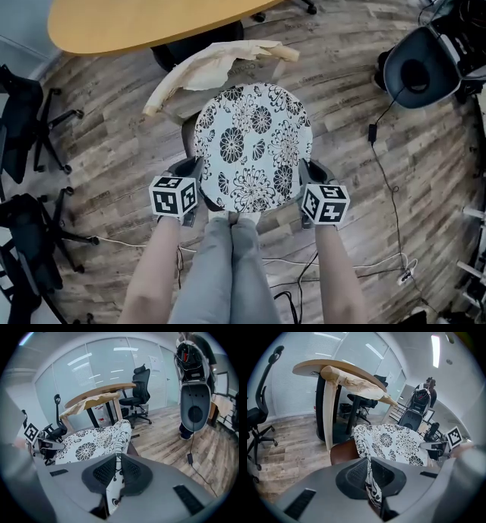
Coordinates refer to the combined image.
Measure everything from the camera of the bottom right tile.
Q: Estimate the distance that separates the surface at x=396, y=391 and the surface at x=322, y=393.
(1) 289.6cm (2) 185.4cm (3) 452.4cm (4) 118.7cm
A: 1
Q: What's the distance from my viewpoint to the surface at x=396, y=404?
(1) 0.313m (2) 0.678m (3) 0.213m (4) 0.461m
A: 1
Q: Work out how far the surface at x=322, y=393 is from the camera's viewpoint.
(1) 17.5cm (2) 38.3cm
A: 2
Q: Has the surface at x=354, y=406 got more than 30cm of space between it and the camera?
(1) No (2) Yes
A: 2
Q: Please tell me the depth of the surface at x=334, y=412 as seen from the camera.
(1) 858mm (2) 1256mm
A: 1
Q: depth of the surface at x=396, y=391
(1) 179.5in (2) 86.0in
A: 2
